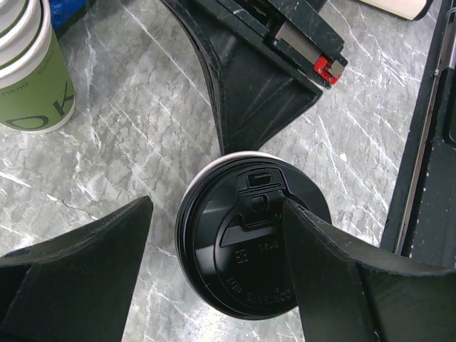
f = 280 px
distance left right from fingers to the green paper cup seen at (37, 92) (inches)? No need to be exact. Just the number. Positive means right.
Answer: -5
State the distance between the gripper fingertips and the lid seen at (230, 246). Give it in inches. No need to be exact. Just the number.
Answer: 1
Please estimate how far the green paper cup seen at (37, 92) lies ahead of the gripper tips along its pointing axis. Give it in inches. No need to be exact. Just the number.
Answer: 3
